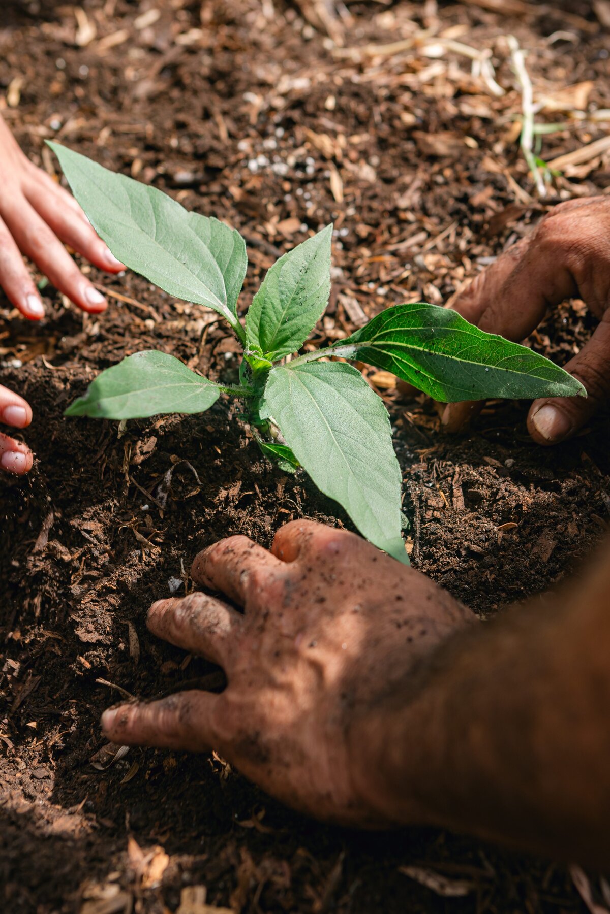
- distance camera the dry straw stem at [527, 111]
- About 47 cm.
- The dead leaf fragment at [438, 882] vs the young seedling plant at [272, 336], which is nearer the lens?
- The dead leaf fragment.
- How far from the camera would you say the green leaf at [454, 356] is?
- About 30 cm.
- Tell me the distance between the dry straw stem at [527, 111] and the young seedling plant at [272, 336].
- About 26 cm.
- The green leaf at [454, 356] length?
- About 9 cm.
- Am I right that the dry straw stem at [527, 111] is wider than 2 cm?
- No.
